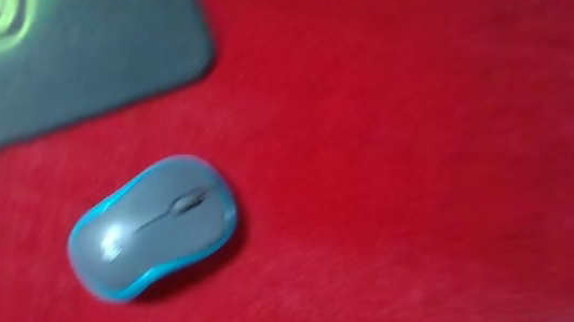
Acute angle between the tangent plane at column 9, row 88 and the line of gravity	88°
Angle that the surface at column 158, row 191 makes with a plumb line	68°
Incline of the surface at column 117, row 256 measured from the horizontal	1°
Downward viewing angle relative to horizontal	81°
